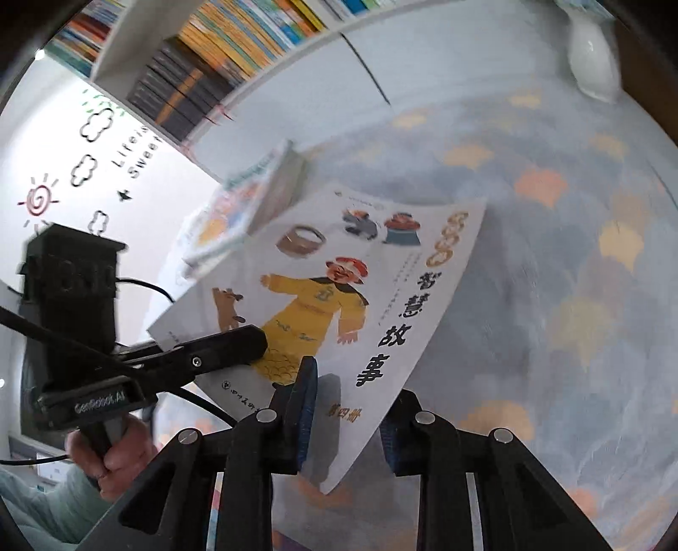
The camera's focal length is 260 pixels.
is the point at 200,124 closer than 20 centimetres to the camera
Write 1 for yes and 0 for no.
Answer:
0
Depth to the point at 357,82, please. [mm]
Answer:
354
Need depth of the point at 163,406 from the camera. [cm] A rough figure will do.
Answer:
37
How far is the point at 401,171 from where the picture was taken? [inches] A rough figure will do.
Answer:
11
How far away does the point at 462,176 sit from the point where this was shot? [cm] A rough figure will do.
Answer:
23
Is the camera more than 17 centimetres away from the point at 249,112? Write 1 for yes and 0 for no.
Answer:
1
